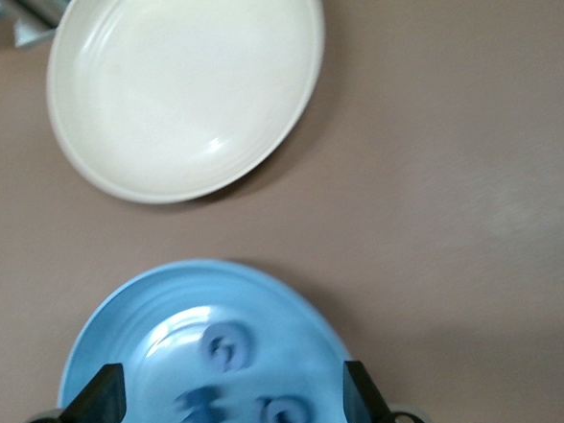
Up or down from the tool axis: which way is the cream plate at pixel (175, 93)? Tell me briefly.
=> Move up.
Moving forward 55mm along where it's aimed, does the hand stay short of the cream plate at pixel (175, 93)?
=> Yes
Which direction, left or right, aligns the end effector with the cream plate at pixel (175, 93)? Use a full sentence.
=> The side of the gripper that the cream plate at pixel (175, 93) is on is the left.
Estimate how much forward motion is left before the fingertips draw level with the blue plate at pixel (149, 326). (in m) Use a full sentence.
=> The forward distance from the fingertips along the approach axis to the blue plate at pixel (149, 326) is 0.079m.
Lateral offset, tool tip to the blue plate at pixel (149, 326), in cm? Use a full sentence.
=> To line the gripper up with the blue plate at pixel (149, 326), it needs to move 6.1cm left.
